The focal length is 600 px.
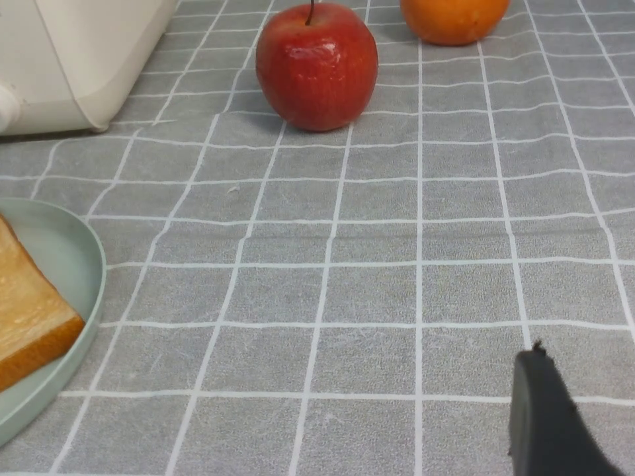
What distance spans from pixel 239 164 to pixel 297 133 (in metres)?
0.052

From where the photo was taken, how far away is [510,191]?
0.357 meters

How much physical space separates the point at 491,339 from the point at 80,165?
11.91 inches

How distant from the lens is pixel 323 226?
0.355 meters

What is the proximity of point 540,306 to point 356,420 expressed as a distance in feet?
0.350

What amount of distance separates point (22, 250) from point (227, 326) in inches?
4.87

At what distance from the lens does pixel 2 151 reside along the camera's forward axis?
44.7cm

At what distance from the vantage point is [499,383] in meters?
0.256

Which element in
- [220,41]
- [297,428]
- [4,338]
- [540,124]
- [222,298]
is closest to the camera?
[297,428]

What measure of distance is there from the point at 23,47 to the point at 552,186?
0.339 m

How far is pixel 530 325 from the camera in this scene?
277mm

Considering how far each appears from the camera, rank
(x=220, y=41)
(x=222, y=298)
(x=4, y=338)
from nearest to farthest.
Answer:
(x=4, y=338)
(x=222, y=298)
(x=220, y=41)

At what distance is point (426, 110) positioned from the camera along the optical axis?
1.449 ft

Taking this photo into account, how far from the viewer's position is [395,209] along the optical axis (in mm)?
358

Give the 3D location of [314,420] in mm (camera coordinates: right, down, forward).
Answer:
(-1, 78, 256)

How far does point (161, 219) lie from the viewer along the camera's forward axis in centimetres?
37.4

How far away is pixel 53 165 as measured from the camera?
0.430m

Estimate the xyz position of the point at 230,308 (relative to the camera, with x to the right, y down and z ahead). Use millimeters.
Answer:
(-45, 36, 313)

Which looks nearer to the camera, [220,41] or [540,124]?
[540,124]

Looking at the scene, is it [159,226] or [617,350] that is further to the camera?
[159,226]

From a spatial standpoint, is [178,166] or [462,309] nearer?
[462,309]

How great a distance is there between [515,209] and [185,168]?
220 millimetres

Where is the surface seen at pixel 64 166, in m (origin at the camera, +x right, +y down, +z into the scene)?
(-0.172, -0.049, 0.428)
